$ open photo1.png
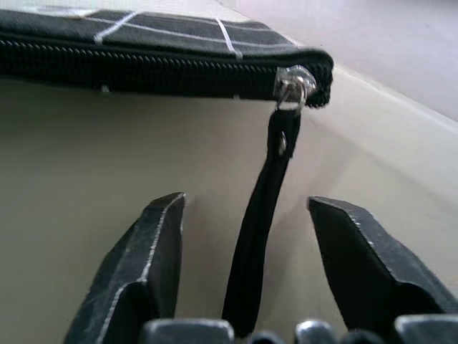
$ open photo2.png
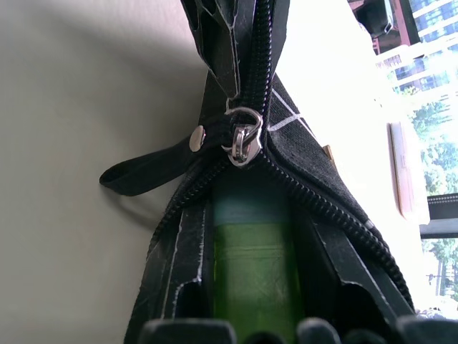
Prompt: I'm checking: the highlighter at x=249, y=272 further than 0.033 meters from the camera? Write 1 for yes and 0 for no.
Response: 1

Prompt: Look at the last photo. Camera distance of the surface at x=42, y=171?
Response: 0.097 meters.

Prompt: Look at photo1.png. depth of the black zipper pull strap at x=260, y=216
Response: 0.095 meters.

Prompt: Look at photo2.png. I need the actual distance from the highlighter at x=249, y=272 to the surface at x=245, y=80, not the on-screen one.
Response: 0.050 meters.

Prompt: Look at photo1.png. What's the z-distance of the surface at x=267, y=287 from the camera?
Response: 0.092 meters.

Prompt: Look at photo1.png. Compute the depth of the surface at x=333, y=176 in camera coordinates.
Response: 0.126 meters.

